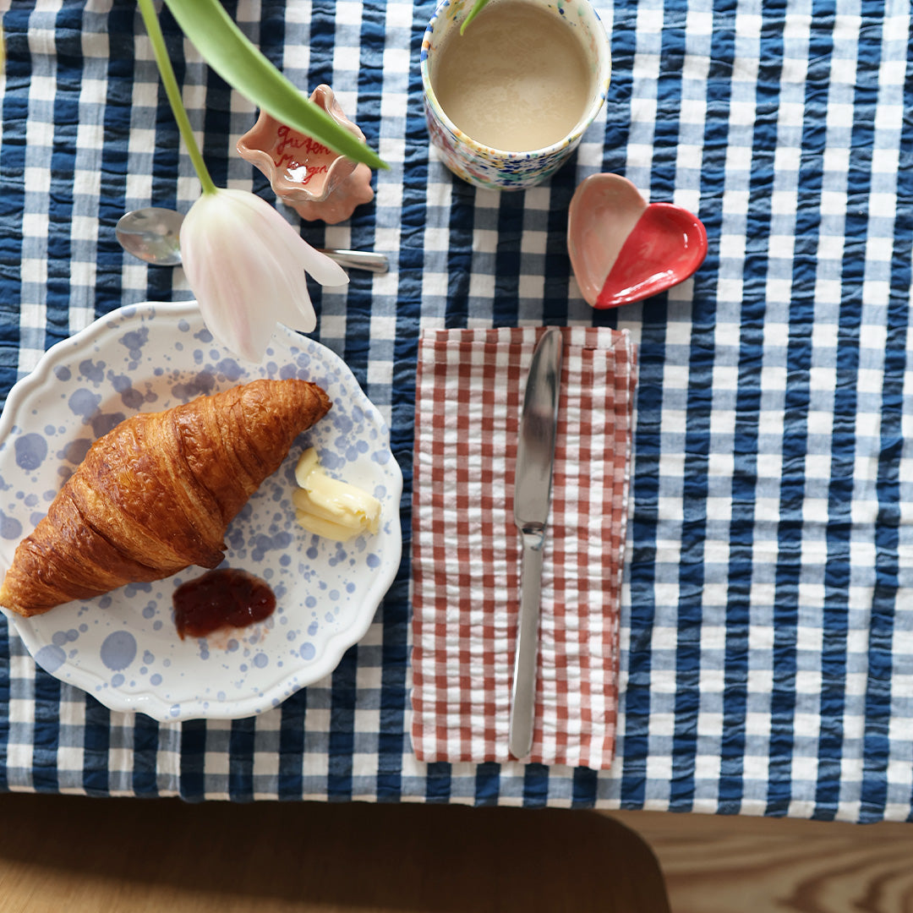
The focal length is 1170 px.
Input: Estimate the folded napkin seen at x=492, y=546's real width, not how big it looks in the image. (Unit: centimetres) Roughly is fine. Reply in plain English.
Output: Approximately 11 cm.
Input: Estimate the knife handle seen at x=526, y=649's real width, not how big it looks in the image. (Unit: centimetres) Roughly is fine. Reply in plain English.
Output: Approximately 1 cm.
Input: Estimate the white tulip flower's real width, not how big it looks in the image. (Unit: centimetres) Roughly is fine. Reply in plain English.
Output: Approximately 5 cm.
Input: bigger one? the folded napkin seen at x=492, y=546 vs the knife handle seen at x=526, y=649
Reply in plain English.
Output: The folded napkin is the bigger object.
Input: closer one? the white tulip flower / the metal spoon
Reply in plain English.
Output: The white tulip flower is closer to the camera.
